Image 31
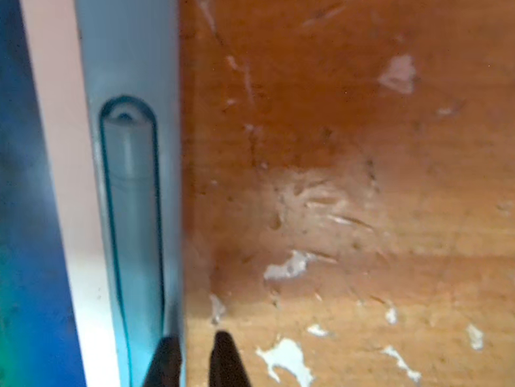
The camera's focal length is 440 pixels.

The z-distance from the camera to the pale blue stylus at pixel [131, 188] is 8.3 cm.
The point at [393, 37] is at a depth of 7.3 cm.
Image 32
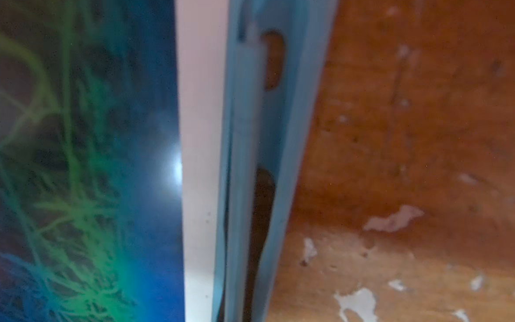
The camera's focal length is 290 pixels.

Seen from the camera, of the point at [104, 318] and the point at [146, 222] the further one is the point at [104, 318].
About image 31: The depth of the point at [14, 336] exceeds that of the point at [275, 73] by 2.8 cm.
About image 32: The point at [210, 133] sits 6.2 cm from the camera.
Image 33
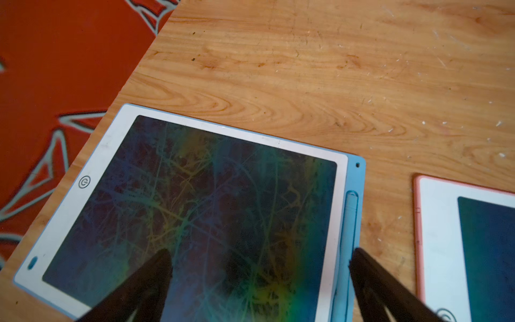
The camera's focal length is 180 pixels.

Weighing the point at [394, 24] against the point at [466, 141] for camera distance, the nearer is the point at [466, 141].
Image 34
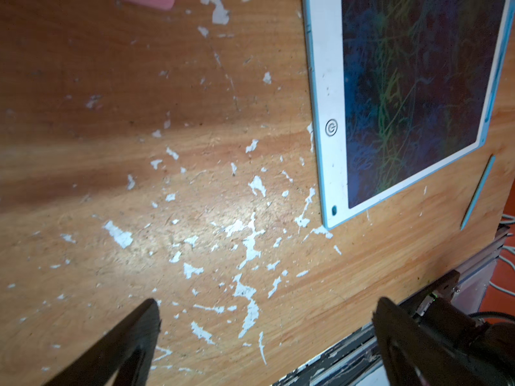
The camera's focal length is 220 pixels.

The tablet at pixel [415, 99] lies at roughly 21.1 cm from the camera.
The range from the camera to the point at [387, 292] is 31.5 cm.
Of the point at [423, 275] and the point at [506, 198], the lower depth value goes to the point at [423, 275].
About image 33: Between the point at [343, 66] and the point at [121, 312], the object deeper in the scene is the point at [343, 66].
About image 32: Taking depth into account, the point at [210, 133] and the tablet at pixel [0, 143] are 5.2 cm apart.
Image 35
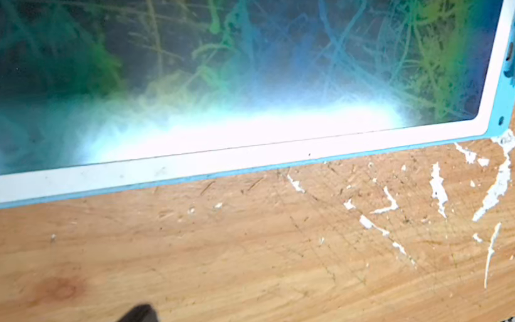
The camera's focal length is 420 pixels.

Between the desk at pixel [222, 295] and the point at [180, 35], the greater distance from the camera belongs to the desk at pixel [222, 295].
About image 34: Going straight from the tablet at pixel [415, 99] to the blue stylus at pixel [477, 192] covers 25.0 cm.
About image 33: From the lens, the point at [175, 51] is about 26.2 cm away.
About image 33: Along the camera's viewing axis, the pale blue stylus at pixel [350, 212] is 15.2 cm out.
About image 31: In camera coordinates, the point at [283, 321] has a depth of 11.0 cm.
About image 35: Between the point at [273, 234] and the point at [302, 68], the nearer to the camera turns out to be the point at [302, 68].
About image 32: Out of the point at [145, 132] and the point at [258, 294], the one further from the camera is the point at [258, 294].
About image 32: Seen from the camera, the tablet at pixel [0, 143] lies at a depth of 6.7 cm.
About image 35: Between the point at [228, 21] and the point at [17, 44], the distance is 5.8 cm.
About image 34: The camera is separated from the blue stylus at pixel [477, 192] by 33.7 cm.
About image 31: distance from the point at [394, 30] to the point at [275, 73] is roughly 2.0 cm
